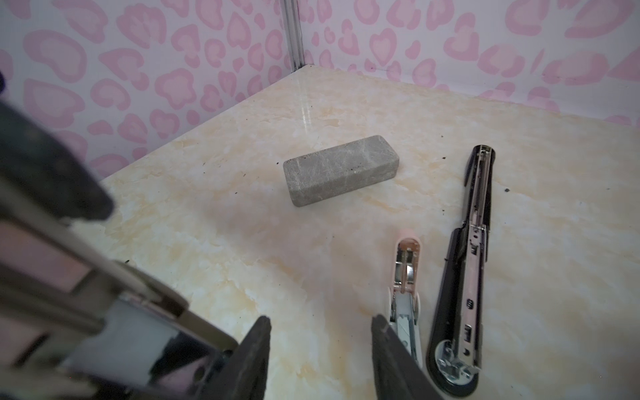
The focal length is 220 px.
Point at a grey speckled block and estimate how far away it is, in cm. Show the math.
Location: (323, 174)
Edge pixels: (287, 185), (396, 153)
Size in pixels = sqrt((396 - 287)^2 + (185 - 153)^2) = 114 px
Real size: about 15.8 cm
Depth = focal length * real size / size in pixels = 220 * 15.8 / 114 = 30.5 cm
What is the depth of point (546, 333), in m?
0.195
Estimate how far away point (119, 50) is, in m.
0.438
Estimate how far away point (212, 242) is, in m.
0.297
